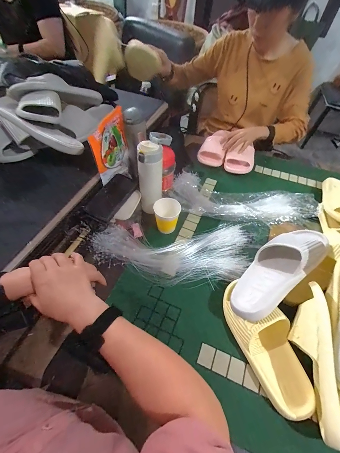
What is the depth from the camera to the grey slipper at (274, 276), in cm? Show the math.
Opposite edges: (318, 231), (236, 314)
Actual span across the view ≈ 25.6 cm
Apparent span = √((318 − 236)² + (314 − 231)²) = 117 px
Focal length ≈ 220 px
Distance = focal length × actual span ÷ apparent span = 220 × 25.6 ÷ 117 = 48.1 cm
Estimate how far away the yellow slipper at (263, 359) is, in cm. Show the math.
Opposite edges: (234, 280), (310, 418)
Actual span across the view ≈ 31.5 cm
Apparent span = √((310 − 234)² + (418 − 280)²) = 158 px
Distance = focal length × actual span ÷ apparent span = 220 × 31.5 ÷ 158 = 43.9 cm
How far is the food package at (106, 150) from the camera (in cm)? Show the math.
Opposite edges: (116, 106), (126, 175)
Actual span across the view ≈ 20.0 cm
Apparent span = √((126 − 116)² + (175 − 106)²) = 70 px
Distance = focal length × actual span ÷ apparent span = 220 × 20.0 ÷ 70 = 62.9 cm
